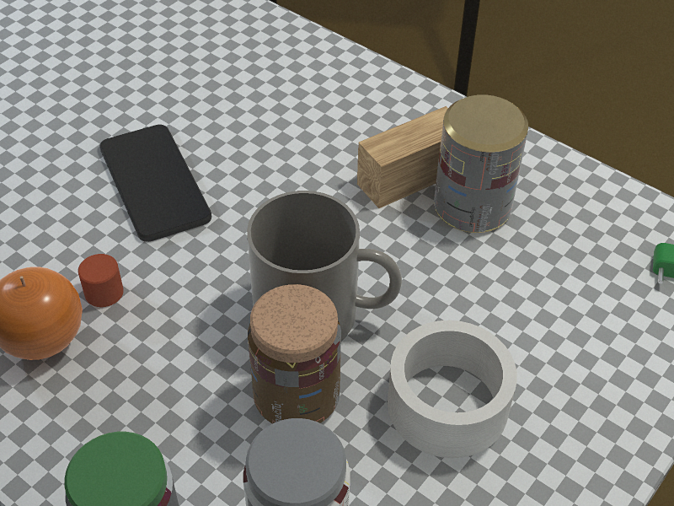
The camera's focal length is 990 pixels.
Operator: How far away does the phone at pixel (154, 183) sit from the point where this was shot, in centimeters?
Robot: 95.3 cm.
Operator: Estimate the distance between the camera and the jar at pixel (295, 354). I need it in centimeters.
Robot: 70.7 cm.
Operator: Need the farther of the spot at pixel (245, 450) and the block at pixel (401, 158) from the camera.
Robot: The block at pixel (401, 158).
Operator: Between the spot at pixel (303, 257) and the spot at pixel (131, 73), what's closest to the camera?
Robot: The spot at pixel (303, 257).
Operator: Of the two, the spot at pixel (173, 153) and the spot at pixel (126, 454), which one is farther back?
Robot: The spot at pixel (173, 153).
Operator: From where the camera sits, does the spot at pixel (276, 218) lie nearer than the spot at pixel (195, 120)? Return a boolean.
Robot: True
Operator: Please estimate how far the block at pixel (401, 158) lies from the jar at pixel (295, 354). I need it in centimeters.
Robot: 27.5 cm.
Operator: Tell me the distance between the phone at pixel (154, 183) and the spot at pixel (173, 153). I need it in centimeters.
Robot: 4.5 cm.
